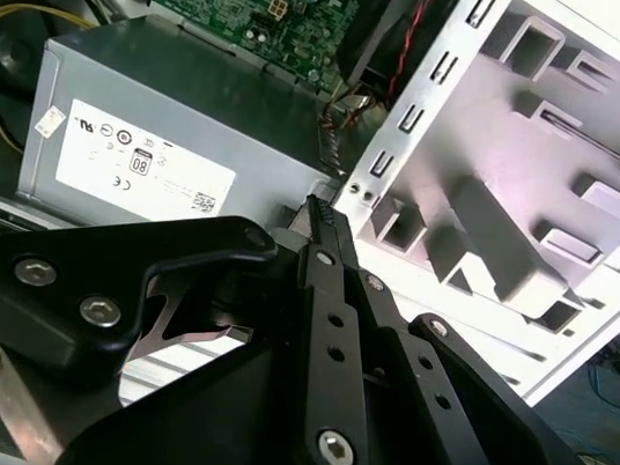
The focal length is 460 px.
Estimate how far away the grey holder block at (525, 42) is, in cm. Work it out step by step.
Physical size ≈ 3.8 cm
Opposite edges: (509, 67), (540, 19)
Apparent size = sqrt((540 - 509)^2 + (67 - 19)^2) = 57 px
Distance = focal length * physical size / apparent size = 460 * 3.8 / 57 = 30.7 cm
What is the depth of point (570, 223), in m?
0.384
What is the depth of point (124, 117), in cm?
20.2
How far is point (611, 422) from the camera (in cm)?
174.3
